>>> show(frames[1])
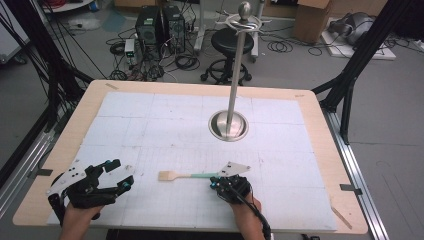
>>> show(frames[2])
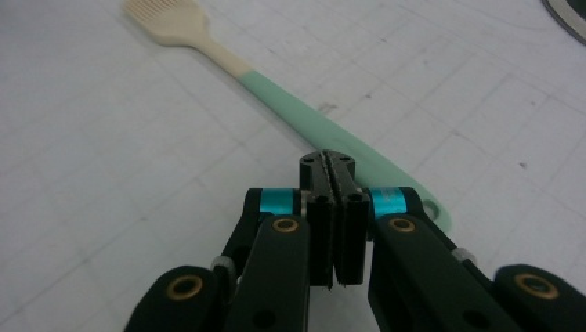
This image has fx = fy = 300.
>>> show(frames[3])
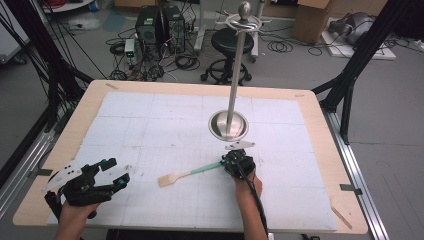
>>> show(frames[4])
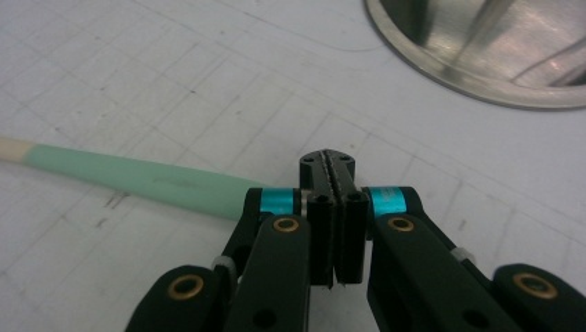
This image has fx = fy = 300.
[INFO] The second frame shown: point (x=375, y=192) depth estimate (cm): 8.0
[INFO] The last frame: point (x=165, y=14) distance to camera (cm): 16.2
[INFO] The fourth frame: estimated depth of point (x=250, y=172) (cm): 11.8
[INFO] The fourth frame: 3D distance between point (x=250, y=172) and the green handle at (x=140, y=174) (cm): 4.4
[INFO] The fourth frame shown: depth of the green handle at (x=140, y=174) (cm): 11.8
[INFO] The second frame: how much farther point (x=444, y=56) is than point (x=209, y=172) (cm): 2.8
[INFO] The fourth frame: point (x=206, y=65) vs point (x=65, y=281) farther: point (x=206, y=65)
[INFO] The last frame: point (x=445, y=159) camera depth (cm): 11.9
